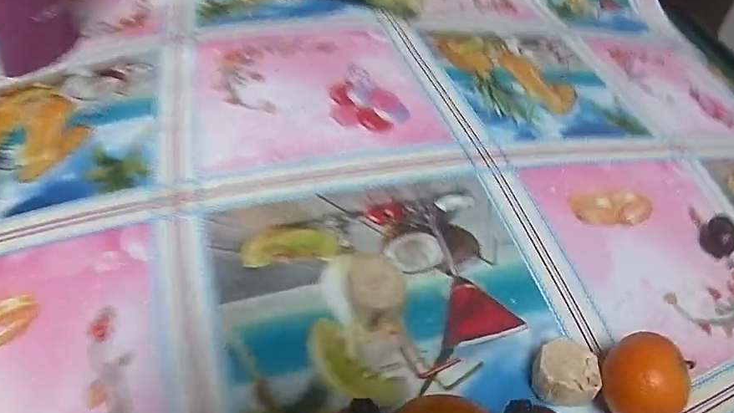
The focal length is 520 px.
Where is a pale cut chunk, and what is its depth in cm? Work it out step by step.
Location: (566, 373)
Edges: (566, 338), (566, 406)
Span in the image = 406 − 338 = 68 px
Real span ≈ 2.4 cm
Depth = focal length × real span / span in the image = 520 × 2.4 / 68 = 18.4 cm
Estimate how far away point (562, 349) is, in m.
0.178
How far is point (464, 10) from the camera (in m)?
0.361
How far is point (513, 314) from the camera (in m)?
0.198
